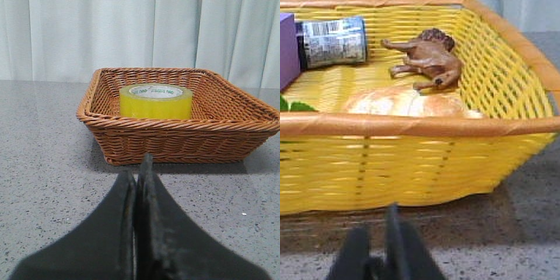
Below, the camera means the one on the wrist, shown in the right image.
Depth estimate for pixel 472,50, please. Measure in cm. Maybe 52.7 cm.
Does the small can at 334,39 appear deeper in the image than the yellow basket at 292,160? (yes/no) Yes.
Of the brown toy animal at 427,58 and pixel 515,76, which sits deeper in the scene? The brown toy animal at 427,58 is the farther one.
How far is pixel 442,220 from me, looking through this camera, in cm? Depth: 33.6 cm.
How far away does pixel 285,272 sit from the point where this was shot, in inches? The camera is 11.4 in from pixel 285,272.
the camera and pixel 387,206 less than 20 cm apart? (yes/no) No.
